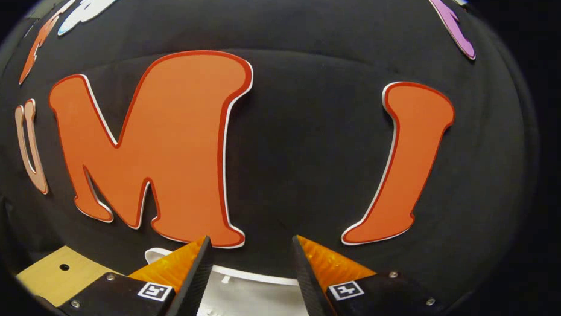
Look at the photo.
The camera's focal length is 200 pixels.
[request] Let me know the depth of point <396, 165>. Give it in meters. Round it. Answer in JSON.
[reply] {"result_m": 0.22}
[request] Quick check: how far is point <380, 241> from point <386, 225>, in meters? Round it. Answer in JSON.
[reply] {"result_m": 0.05}
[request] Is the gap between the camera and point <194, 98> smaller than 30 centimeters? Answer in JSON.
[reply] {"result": true}
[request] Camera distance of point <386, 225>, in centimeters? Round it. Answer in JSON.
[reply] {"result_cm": 25}
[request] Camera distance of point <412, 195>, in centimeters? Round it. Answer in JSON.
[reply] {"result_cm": 23}
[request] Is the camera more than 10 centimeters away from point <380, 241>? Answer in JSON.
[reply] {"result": true}
